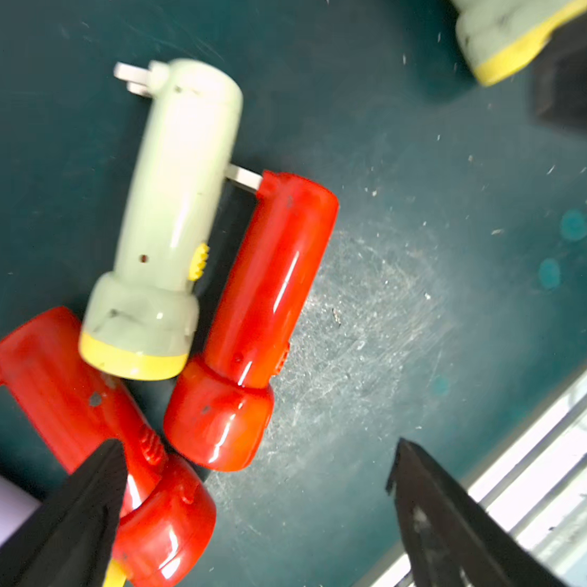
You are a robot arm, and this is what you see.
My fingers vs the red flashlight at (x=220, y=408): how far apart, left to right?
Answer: 0.6 inches left
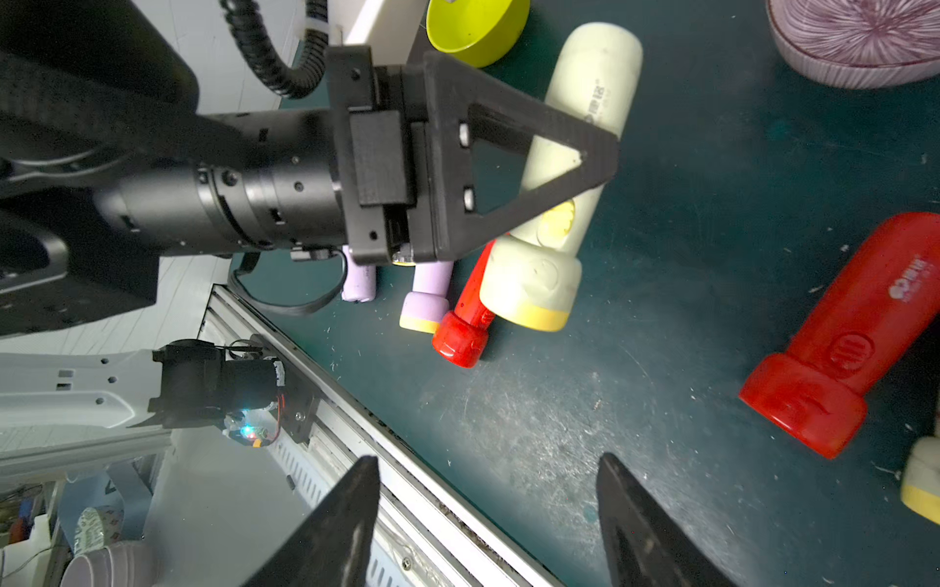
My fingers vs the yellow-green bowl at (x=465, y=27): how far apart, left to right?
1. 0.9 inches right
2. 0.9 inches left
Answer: 2. 0.9 inches left
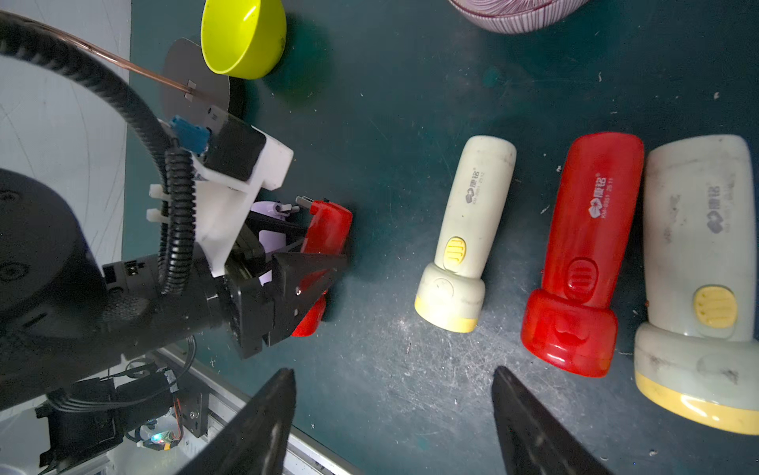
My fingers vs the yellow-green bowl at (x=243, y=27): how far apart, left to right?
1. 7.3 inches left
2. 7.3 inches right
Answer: 1. 7.3 inches left
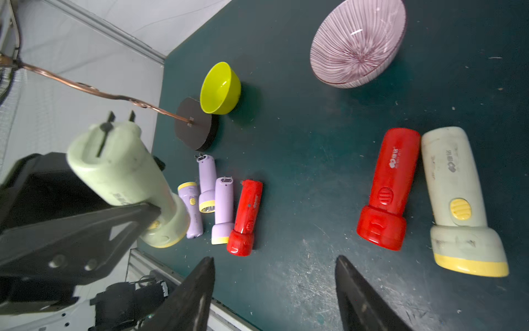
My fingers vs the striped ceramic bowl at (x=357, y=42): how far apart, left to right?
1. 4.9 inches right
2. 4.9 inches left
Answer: 1. 4.9 inches right
